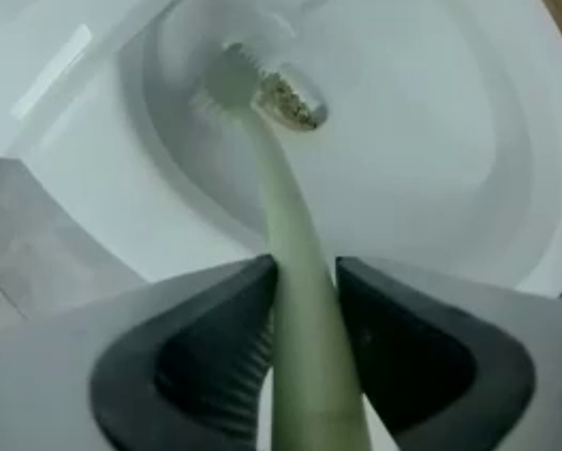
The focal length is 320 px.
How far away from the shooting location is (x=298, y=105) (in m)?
0.438

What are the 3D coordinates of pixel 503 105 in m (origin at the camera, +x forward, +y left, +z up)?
(0.257, -0.215, 0.100)

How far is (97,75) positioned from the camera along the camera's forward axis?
0.169 metres

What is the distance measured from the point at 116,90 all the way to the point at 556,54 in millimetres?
347

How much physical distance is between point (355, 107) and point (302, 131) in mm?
78

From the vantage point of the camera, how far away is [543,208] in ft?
0.794

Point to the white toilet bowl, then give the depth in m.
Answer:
[473, 146], 0.310 m

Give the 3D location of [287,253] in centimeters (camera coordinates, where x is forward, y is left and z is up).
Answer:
(12.6, -0.2, -1.0)

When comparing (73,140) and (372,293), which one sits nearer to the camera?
(372,293)

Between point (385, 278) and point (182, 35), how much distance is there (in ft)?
0.930

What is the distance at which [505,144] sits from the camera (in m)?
0.280

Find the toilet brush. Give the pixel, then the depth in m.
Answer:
(298, 261), 0.124 m

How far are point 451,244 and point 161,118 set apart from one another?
309mm

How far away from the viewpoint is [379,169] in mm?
382

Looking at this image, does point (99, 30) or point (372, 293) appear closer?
point (372, 293)

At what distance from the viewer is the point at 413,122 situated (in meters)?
0.349

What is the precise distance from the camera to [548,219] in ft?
0.778

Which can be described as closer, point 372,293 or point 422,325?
point 422,325

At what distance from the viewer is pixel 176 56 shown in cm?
26.9
